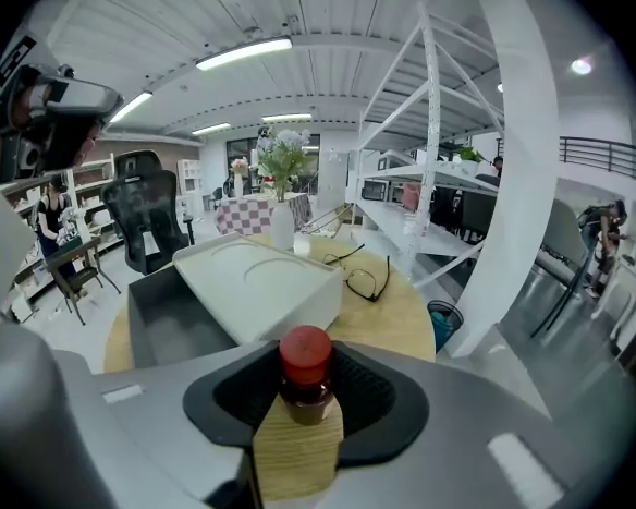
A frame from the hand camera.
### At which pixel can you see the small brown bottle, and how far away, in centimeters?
(305, 383), 6.6 cm

